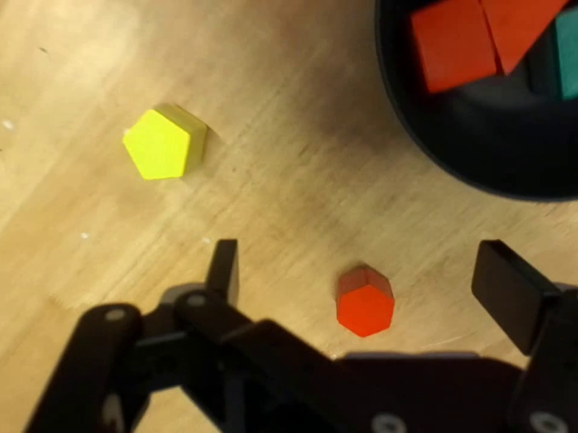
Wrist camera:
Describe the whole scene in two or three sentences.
A wooden surface is seen from above, with a yellow pentagonal block and a red hexagonal block lying on it. A rounded black container in the top right corner holds red and teal pieces. Black gripper parts are visible along the bottom of the view.
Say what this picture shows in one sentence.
A black gripper is held over a wooden surface with a few colourful blocks on it and a black container holding more blocks.
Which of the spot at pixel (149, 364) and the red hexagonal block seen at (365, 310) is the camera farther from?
The red hexagonal block seen at (365, 310).
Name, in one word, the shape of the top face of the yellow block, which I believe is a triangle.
Pentagon
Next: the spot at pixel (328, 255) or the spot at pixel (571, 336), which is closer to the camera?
The spot at pixel (571, 336).
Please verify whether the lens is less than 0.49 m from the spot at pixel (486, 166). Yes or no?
Yes.
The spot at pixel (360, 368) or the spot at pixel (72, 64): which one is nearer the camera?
The spot at pixel (360, 368).
